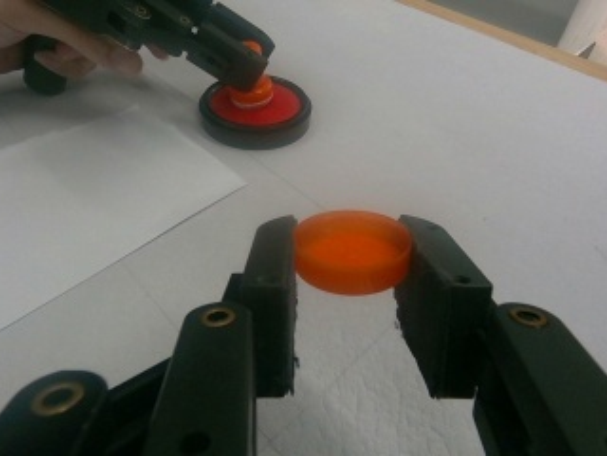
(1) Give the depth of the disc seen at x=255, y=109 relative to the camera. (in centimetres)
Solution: 24.8 cm.
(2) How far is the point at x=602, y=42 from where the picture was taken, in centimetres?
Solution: 197.1 cm.
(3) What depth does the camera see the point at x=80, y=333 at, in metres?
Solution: 0.155 m.
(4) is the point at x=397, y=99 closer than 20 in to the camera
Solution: Yes.
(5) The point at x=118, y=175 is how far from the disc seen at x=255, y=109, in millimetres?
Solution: 86 mm.
